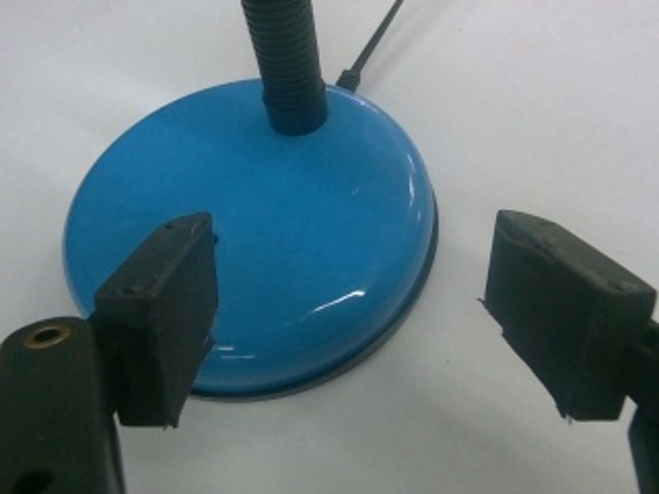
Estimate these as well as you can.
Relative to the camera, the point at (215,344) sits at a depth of 13.1 cm.
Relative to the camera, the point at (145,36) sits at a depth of 27.1 cm.
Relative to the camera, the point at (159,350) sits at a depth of 7.1 cm.
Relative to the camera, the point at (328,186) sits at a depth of 16.0 cm.
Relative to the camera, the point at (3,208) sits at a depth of 20.0 cm.
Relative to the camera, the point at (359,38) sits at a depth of 24.6 cm.
